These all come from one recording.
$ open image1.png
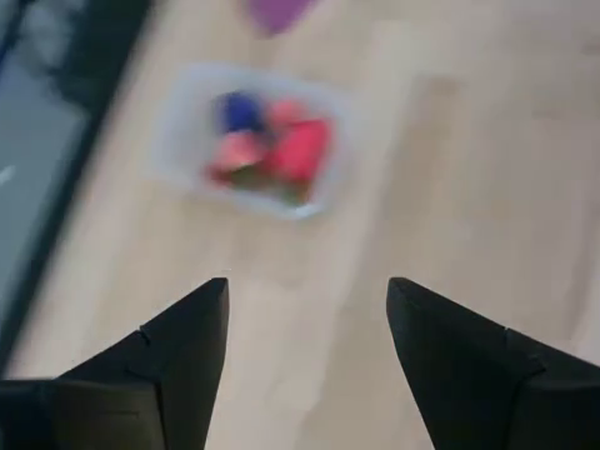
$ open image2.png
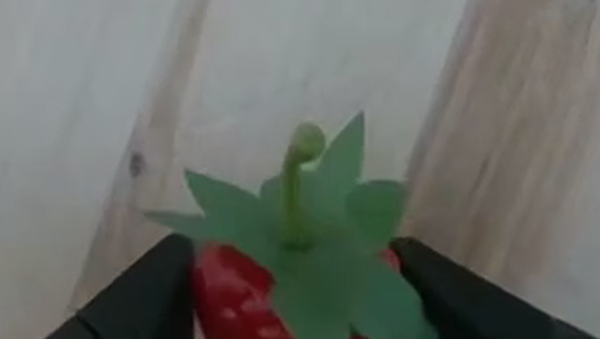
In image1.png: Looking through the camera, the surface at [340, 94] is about 425 millimeters away.
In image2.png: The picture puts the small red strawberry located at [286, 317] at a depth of 86 millimeters.
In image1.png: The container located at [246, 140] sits 364 millimeters from the camera.
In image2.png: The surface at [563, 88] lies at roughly 118 millimeters from the camera.
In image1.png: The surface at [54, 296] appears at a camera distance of 403 millimeters.
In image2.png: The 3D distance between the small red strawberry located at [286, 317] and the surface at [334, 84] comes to 45 millimeters.
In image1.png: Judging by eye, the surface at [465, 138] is 406 millimeters from the camera.
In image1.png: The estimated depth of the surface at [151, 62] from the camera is 449 millimeters.
